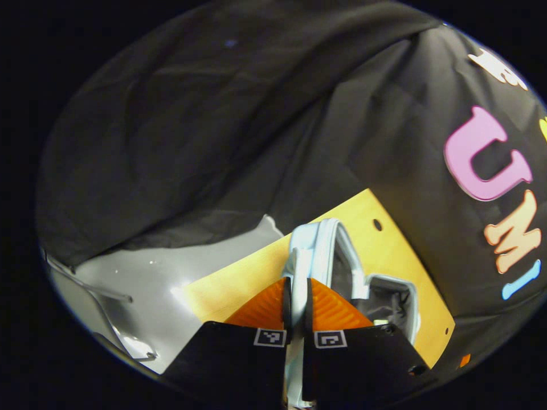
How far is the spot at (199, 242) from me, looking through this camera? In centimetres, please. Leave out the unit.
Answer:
91.2
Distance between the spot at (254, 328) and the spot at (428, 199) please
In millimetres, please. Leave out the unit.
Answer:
673
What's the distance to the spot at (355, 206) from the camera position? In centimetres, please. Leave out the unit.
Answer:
57.3
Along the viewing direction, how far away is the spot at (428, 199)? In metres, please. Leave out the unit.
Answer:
0.458
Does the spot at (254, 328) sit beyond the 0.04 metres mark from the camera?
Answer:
Yes.
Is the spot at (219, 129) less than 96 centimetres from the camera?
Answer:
Yes.
